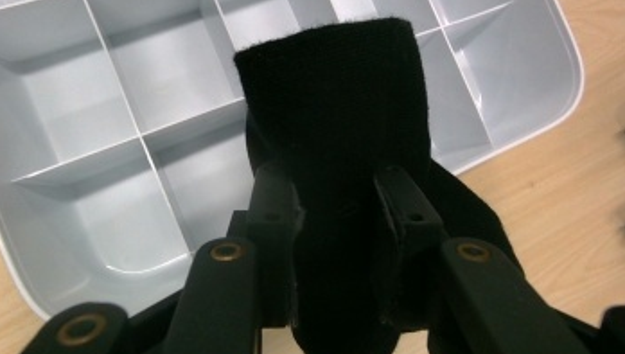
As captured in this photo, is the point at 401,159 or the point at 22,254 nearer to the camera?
the point at 401,159

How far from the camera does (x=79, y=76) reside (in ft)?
0.744

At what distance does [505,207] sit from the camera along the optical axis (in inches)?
12.13

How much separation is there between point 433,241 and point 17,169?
0.191m

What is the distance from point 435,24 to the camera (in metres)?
0.239

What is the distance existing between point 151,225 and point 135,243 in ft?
0.045

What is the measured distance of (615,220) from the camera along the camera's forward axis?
338 millimetres

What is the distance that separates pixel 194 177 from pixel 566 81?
0.761 feet

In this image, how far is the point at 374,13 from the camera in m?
0.286

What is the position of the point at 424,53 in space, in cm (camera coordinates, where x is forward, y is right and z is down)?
(25.9, 7.4, -8.2)

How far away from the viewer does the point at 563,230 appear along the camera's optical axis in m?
0.321

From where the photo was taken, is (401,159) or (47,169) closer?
(401,159)

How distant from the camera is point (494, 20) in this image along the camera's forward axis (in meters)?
0.271

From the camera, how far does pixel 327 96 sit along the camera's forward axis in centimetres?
8.5

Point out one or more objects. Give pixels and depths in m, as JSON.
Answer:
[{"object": "sock", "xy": [333, 121], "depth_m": 0.088}, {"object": "tray", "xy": [45, 96], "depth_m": 0.220}]

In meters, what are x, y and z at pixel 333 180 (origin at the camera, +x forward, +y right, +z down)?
(0.093, 0.005, 0.001)

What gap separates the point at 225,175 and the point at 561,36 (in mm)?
219

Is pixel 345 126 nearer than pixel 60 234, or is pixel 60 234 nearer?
pixel 345 126
